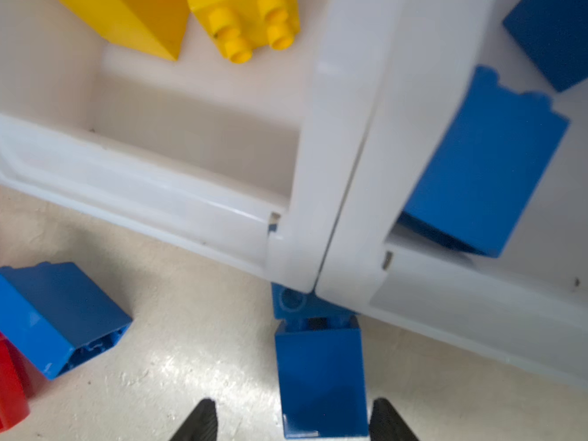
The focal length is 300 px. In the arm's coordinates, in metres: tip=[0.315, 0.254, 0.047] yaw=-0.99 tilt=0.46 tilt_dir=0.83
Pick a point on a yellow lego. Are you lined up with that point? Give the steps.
Yellow lego: at (247, 19)
Spot straight below the gripper: (297, 391)
Offset right in the image ≈ -0.014 m
Offset up in the image ≈ 0.122 m
Image right, in the arm's axes = (cos(yaw), sin(yaw)) = (cos(-0.99), sin(-0.99)) = (0.549, -0.836)
Image up, in the arm's axes = (-sin(yaw), cos(yaw)) = (0.836, 0.549)
Move = offset right * image right + offset up * image up = -0.014 * (0.549, -0.836) + 0.122 * (0.836, 0.549) = (0.094, 0.079) m
New position = tip + move = (0.315, 0.254) + (0.094, 0.079) = (0.409, 0.333) m
Distance to move = sqrt(0.094^2 + 0.079^2) = 0.123 m
Lined up (within 0.02 m)? 0.123 >= 0.02, so no
